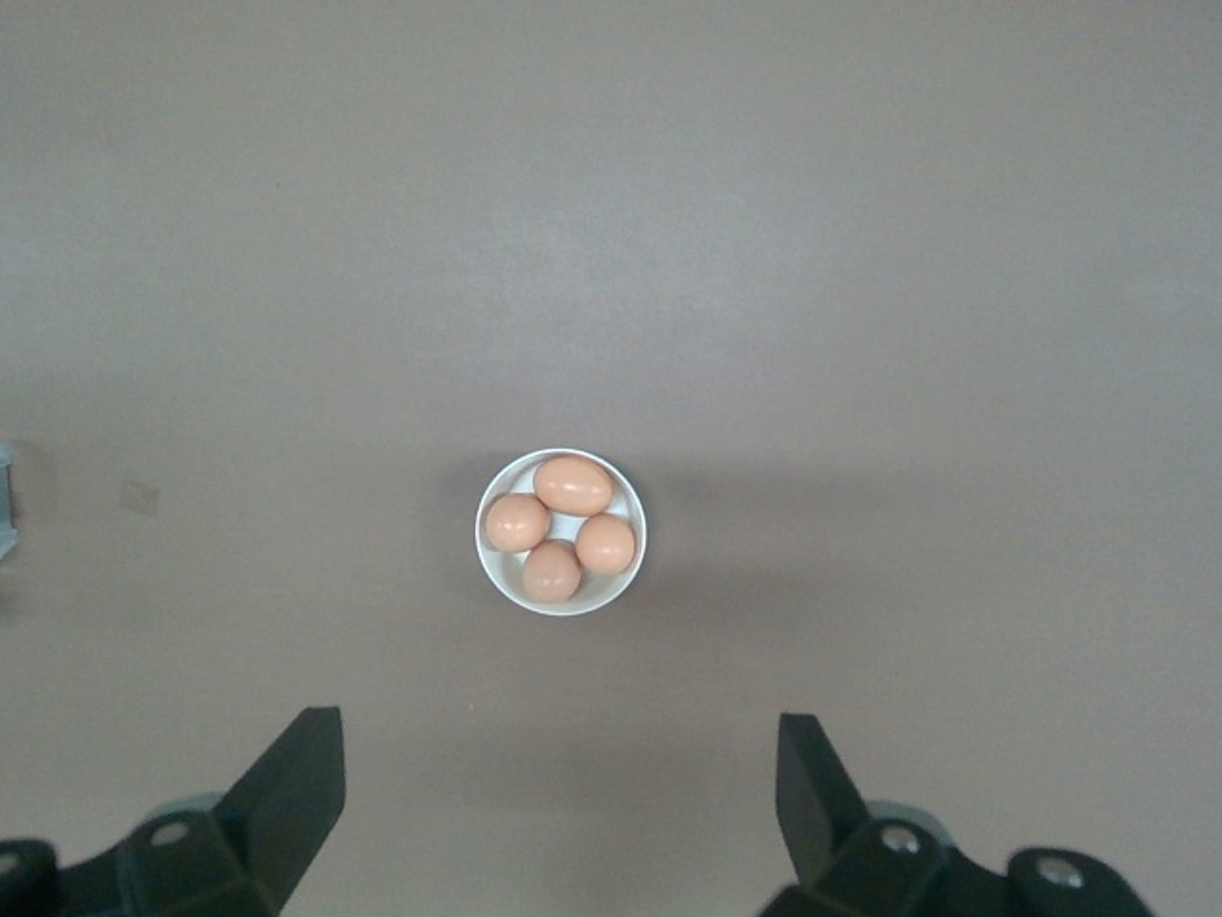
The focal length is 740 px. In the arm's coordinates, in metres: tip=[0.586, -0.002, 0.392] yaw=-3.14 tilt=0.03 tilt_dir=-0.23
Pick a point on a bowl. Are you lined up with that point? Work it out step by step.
Bowl: pixel (615, 583)
Spot straight below the gripper: (613, 490)
Gap right in the image ≈ 0.002 m
Gap up in the image ≈ -0.065 m
Image right, in the arm's axes = (cos(yaw), sin(yaw)) = (cos(-3.14), sin(-3.14)) = (-1.000, -0.002)
Image up, in the arm's axes = (-sin(yaw), cos(yaw)) = (0.002, -1.000)
Move = gap right × image right + gap up × image up = 0.002 × (-1.000, -0.002) + (-0.065) × (0.002, -1.000) = (-0.002, 0.065) m
Target = tip + move = (0.586, -0.002) + (-0.002, 0.065) = (0.584, 0.063) m
Distance to move = √((-0.002)² + 0.065²) = 0.065 m
Lined up (within 0.02 m)? 0.065 ≥ 0.02, so no
